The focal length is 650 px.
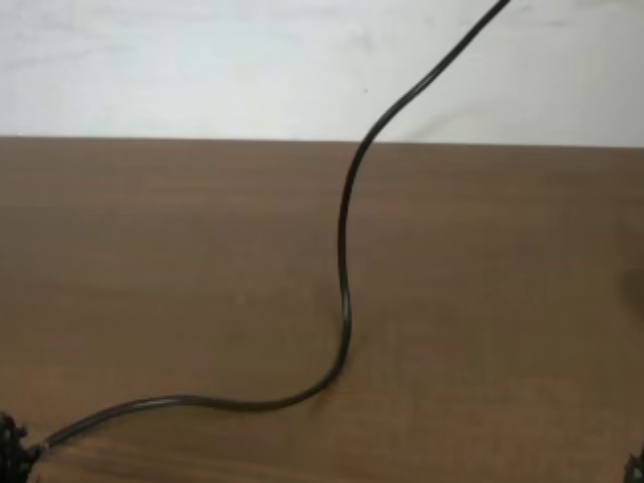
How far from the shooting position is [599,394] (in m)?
0.329

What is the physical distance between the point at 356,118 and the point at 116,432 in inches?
15.25

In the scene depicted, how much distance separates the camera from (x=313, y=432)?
0.321 m

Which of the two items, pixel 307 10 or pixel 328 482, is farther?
pixel 307 10

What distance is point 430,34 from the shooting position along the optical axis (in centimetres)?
56.7

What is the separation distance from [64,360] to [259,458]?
0.466ft

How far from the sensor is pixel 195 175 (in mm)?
586

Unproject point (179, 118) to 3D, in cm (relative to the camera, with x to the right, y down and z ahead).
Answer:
(-14.4, -12.6, 65.5)

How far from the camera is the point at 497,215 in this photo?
49.3 cm

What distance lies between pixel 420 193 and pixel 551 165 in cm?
13.0

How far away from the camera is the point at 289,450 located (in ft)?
1.023

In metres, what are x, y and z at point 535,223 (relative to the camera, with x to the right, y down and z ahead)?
(0.161, -0.014, 0.481)

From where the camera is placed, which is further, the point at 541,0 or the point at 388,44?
the point at 388,44

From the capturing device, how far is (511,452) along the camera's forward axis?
0.302 metres

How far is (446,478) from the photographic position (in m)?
0.293

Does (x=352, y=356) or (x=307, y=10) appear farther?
(x=307, y=10)

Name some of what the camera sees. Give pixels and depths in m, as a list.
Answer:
- charger (344, 225): 0.475 m

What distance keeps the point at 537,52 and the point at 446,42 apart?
0.081 metres
